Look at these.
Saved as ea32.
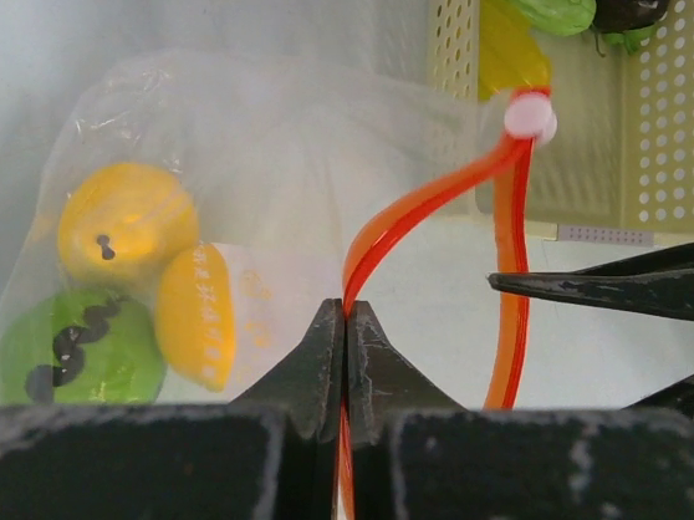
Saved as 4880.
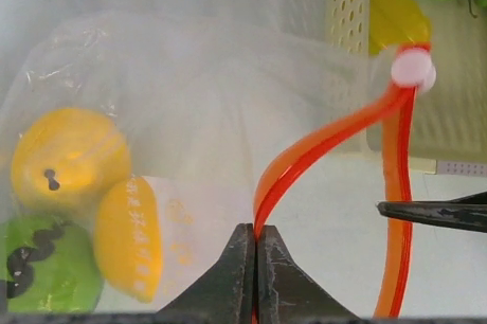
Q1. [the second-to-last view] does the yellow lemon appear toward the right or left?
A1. left

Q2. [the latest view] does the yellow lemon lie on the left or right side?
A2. left

